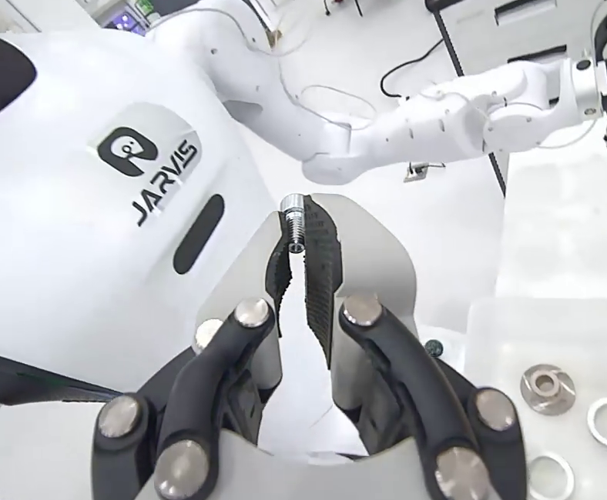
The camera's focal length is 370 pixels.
Which would the camera see as farther away: the spot at 590,451 or the small screw located at 292,213?

That would be the spot at 590,451.

Judging from the image, how far is the small screw located at 292,213 from the spot at 51,413?

About 3048 millimetres apart.

Quick sanity check: the spot at 394,322 more than 40 millimetres out from the camera? Answer yes or no.

yes

Check: the spot at 23,478 nearer than 1000 millimetres to camera? Answer yes or no.

no

Using depth, how far is the spot at 590,451 from the spot at 604,380?

Approximately 75 millimetres.

the depth at the spot at 51,413?

2483 millimetres or so.

